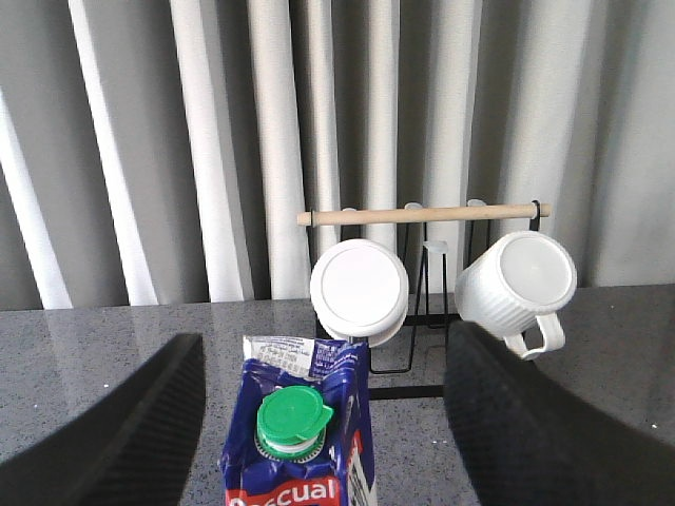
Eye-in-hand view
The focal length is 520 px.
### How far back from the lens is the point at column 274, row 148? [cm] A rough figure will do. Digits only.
59

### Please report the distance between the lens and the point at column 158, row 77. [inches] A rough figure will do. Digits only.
23

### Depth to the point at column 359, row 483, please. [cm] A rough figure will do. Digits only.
24

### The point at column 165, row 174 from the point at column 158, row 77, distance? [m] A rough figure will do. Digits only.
0.11

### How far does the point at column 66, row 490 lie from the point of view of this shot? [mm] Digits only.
62

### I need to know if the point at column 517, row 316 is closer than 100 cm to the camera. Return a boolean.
True

